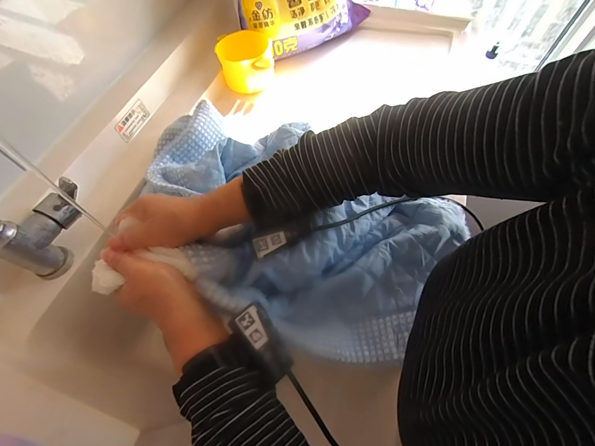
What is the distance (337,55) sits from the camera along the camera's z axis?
2.420 ft

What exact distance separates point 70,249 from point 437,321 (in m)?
0.481

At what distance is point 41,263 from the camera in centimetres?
37.9

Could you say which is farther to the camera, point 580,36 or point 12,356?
point 580,36

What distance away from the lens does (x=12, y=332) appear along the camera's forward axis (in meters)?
0.385

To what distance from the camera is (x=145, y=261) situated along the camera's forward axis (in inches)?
11.65

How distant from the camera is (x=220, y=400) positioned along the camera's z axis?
0.783 feet

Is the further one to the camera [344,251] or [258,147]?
[258,147]

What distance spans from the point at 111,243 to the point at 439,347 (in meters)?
0.321

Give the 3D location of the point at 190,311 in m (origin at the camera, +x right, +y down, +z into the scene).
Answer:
(-0.103, 0.085, 0.285)

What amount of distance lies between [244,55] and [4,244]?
19.16 inches

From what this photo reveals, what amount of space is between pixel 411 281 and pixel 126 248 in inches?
13.20

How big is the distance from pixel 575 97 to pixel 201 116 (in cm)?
44.5

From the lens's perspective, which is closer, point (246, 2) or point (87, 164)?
point (87, 164)

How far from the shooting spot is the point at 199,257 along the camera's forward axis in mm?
318

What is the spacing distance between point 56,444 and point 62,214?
256 mm

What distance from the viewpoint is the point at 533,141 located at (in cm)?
18.3

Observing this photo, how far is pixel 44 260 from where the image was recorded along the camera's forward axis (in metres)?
0.379

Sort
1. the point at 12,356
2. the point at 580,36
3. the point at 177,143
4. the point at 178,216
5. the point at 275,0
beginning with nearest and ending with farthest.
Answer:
1. the point at 178,216
2. the point at 12,356
3. the point at 177,143
4. the point at 275,0
5. the point at 580,36

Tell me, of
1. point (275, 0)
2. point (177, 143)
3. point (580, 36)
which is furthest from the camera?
point (580, 36)

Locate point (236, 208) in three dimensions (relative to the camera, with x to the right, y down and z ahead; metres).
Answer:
(-0.064, -0.015, 0.312)

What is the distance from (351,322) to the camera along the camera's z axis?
1.243 ft

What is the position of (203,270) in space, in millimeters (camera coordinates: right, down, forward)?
(-101, 51, 315)
